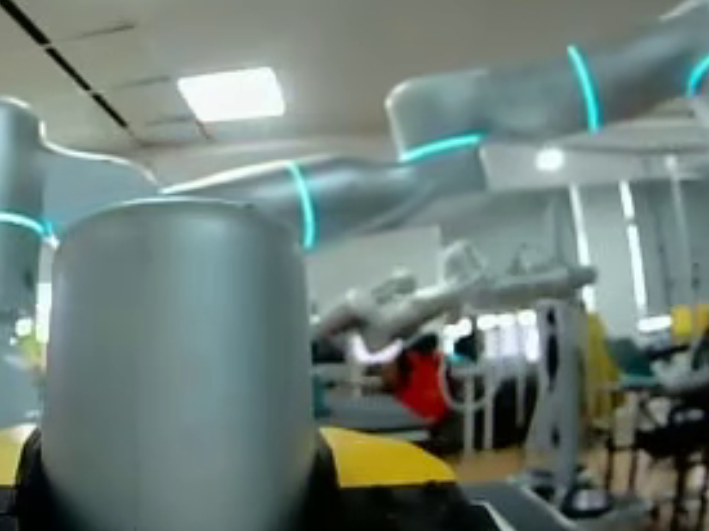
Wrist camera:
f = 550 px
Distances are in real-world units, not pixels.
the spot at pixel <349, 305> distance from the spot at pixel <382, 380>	3.09 metres.
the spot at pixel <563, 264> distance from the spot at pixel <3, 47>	3.00 metres.
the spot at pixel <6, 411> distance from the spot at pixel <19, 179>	0.19 metres.
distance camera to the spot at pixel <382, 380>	4.71 metres.
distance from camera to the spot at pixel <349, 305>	1.76 metres.
